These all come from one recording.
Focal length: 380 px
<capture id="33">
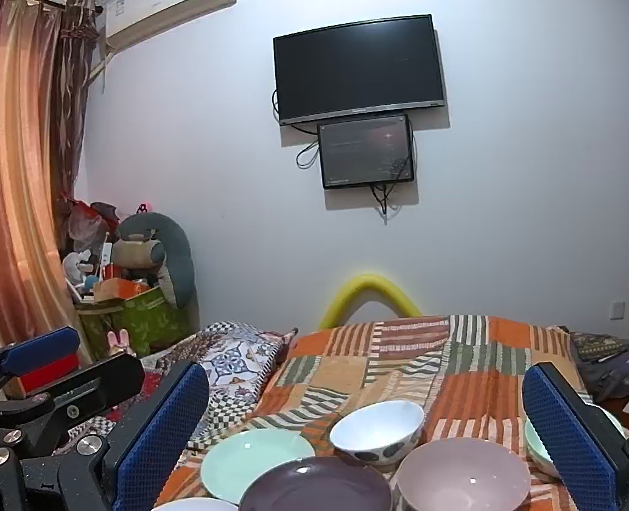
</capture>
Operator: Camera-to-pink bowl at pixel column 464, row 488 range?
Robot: 0.38 m
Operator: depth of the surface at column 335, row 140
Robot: 1.55 m
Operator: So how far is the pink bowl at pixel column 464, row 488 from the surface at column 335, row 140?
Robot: 1.41 m
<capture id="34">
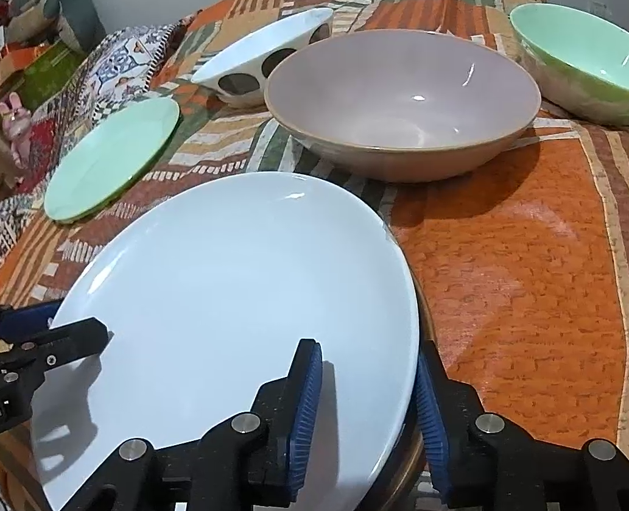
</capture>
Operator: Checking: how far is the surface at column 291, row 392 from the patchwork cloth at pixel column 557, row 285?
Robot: 0.12 m
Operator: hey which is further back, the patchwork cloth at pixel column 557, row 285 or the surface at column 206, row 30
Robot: the surface at column 206, row 30
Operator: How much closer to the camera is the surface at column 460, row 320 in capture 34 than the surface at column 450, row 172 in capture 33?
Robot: 1.38 m
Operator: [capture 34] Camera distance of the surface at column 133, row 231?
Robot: 0.20 m
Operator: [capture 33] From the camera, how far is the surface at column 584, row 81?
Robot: 1.27 m
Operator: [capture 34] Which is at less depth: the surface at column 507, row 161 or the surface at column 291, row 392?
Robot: the surface at column 291, row 392
